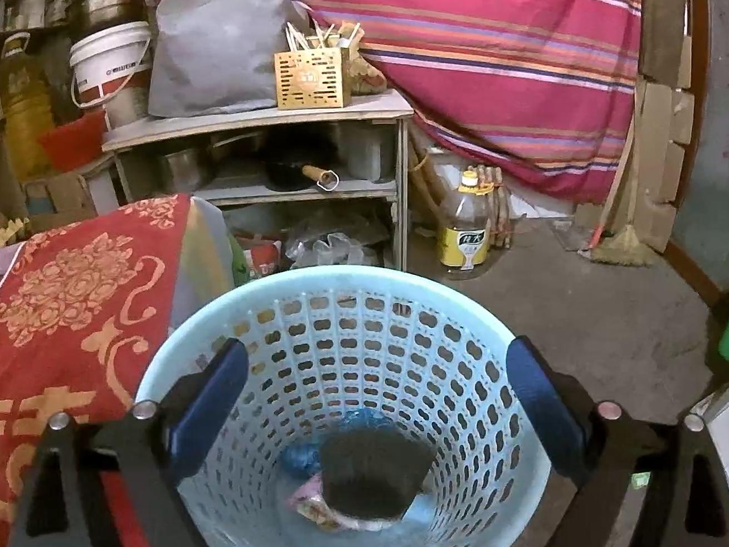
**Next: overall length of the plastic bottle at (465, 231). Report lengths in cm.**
33.8

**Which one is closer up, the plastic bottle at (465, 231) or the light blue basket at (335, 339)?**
light blue basket

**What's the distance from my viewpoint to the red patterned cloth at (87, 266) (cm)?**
31.1

